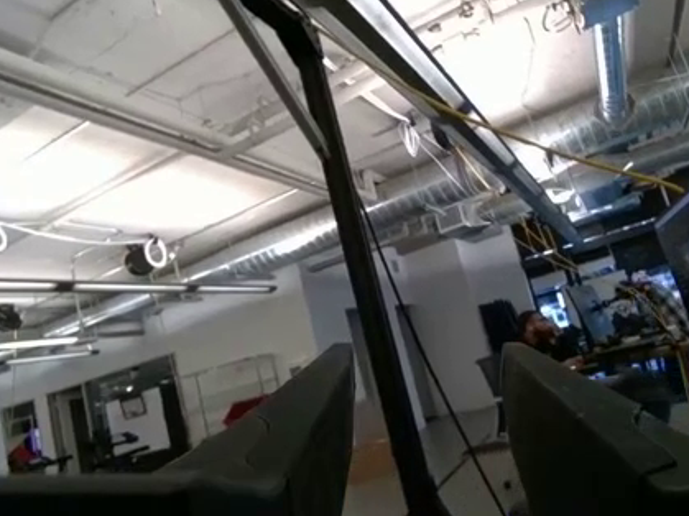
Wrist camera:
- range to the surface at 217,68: 3.18 m
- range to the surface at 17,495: 0.04 m
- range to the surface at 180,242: 5.74 m
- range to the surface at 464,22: 2.84 m
